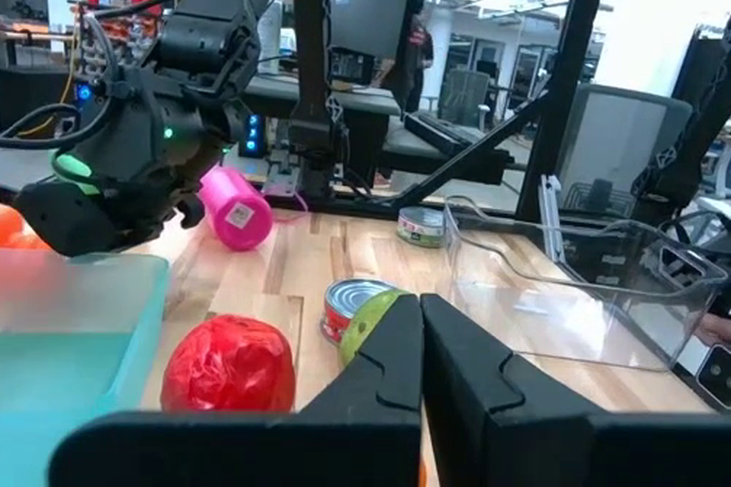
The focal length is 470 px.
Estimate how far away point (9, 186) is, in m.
0.583
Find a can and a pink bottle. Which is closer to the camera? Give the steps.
Can: pixel (349, 292), depth: about 44.5 cm
Pink bottle: pixel (239, 212), depth: about 55.0 cm
Depths: 44.5 < 55.0
Closer: can
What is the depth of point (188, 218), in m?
0.491
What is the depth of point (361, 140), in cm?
107.8
